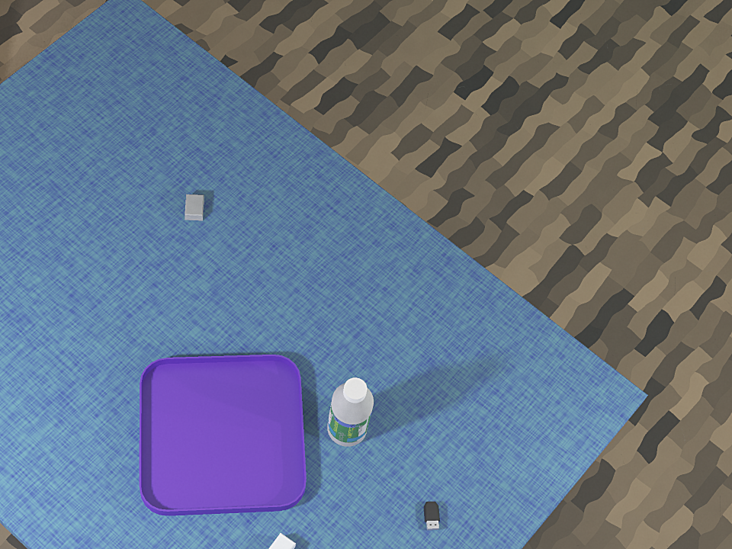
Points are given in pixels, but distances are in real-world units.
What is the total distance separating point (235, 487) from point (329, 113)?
148.0 centimetres

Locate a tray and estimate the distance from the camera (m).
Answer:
(221, 435), 1.831 m

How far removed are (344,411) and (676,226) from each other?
153.2 cm

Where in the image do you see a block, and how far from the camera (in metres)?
(194, 207), 1.976 metres

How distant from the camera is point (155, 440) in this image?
1819 millimetres

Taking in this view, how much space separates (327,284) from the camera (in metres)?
1.96

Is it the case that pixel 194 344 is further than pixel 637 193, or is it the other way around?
pixel 637 193

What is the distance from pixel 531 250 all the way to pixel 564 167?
0.24 m

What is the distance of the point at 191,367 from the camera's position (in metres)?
1.87

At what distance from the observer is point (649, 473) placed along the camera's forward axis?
9.109 feet

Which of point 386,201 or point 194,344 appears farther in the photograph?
point 386,201

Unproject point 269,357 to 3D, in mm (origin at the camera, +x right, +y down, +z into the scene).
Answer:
(-135, 116, 1878)

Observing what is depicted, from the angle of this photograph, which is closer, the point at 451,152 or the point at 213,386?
the point at 213,386

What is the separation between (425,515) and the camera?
1.80m

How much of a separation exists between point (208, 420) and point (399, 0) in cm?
172.4

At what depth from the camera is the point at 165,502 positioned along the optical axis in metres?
1.78

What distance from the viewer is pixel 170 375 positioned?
1865 mm

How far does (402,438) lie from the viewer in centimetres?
185.6

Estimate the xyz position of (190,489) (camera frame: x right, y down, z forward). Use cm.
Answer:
(-23.5, 28.7, 179.2)
